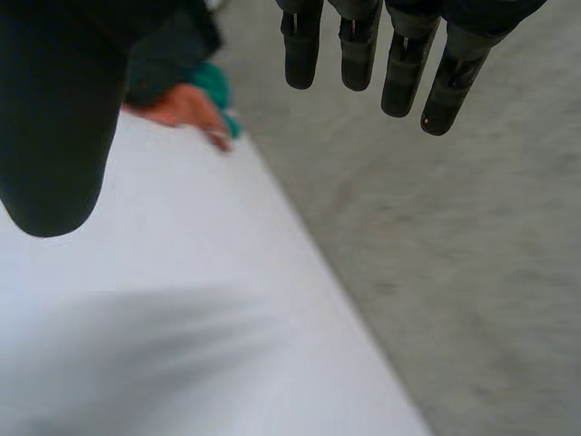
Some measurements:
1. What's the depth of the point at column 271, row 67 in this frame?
79.6 cm
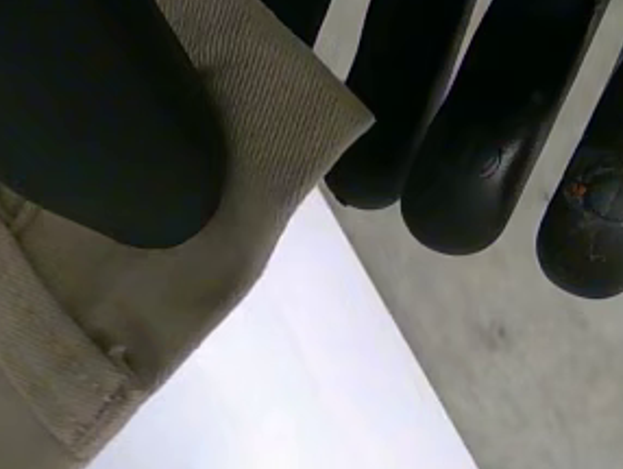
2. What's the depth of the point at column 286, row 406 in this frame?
53.9 cm
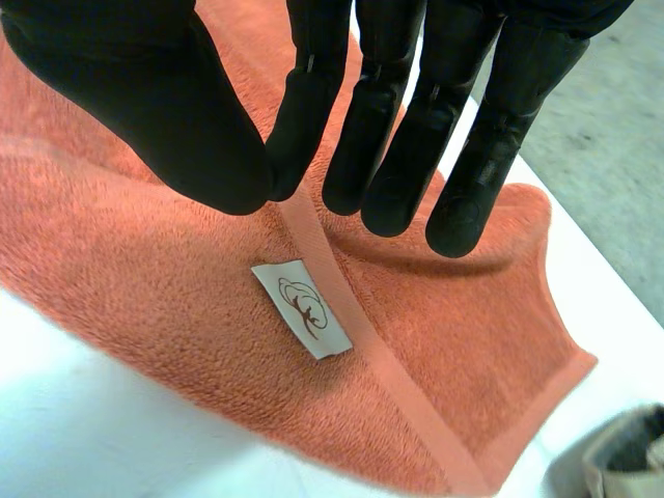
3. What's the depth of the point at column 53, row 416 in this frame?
12.9 cm
